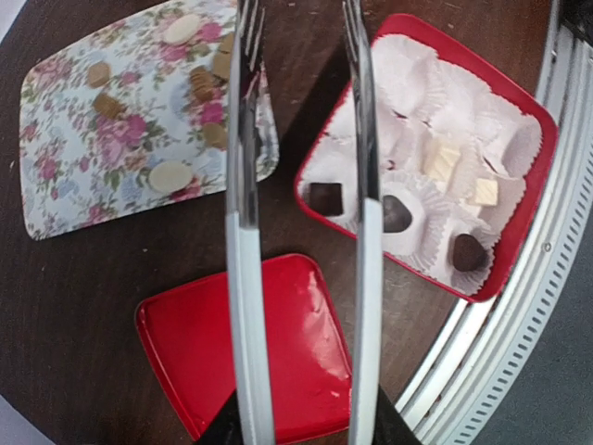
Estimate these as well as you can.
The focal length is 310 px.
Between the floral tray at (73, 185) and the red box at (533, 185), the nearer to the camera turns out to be the red box.
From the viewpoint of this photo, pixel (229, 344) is 274 millimetres away.
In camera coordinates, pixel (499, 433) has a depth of 276 millimetres.
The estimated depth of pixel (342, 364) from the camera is 274 millimetres.
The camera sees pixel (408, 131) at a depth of 239 millimetres.
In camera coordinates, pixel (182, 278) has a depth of 272 millimetres.
